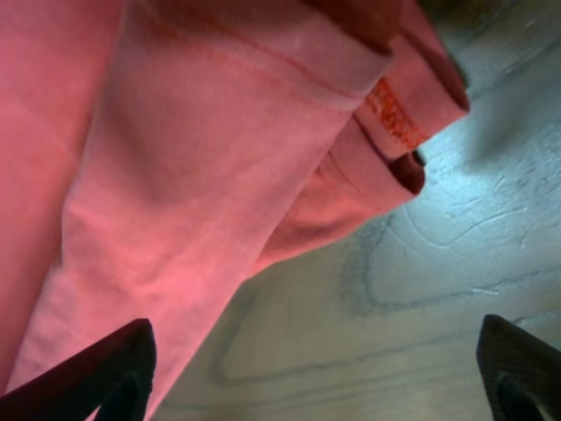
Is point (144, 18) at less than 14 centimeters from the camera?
yes
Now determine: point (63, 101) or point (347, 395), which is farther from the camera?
point (347, 395)
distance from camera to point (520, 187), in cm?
10.7 centimeters
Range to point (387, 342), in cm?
17.2 centimeters
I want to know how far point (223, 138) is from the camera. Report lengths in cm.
10.8 centimeters
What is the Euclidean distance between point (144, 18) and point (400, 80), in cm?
6.7 centimeters
